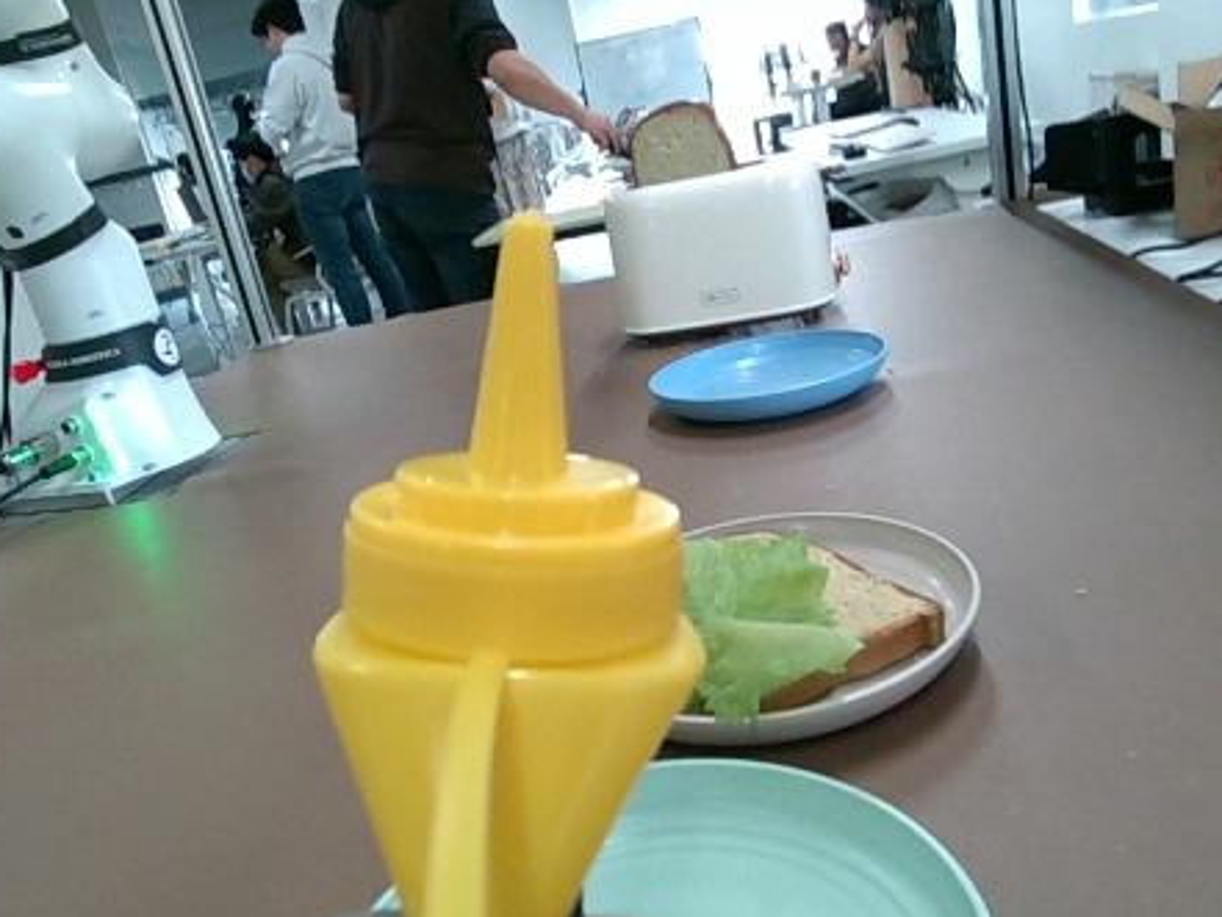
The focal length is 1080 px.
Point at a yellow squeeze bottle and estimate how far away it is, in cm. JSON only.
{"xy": [511, 655], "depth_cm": 11.0}
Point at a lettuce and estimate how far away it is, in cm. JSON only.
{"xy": [782, 641], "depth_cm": 40.0}
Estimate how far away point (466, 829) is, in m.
0.104
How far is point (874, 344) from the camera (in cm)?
89.7
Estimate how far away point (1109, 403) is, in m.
0.722
